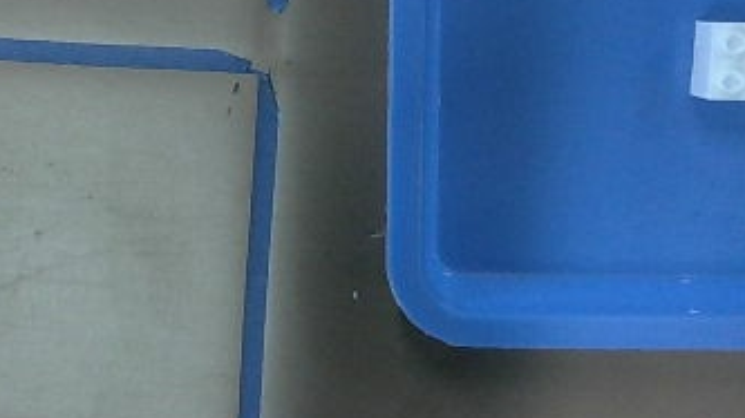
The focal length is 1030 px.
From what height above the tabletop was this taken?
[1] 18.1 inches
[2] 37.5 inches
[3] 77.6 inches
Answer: 1
